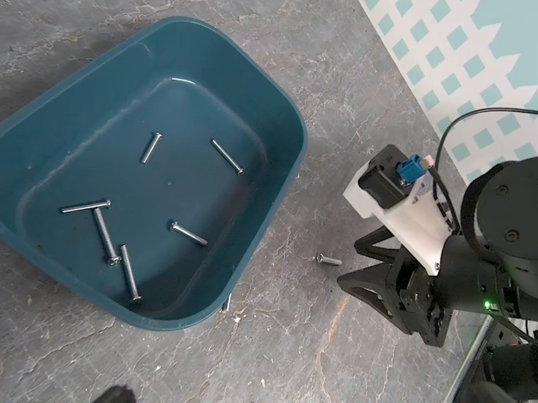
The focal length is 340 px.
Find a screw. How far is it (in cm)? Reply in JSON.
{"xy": [173, 224], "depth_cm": 29.2}
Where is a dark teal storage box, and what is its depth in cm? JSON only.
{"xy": [176, 81], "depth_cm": 34.6}
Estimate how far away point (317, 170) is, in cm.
42.8
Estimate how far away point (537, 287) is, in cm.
17.6
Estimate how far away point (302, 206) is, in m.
0.39
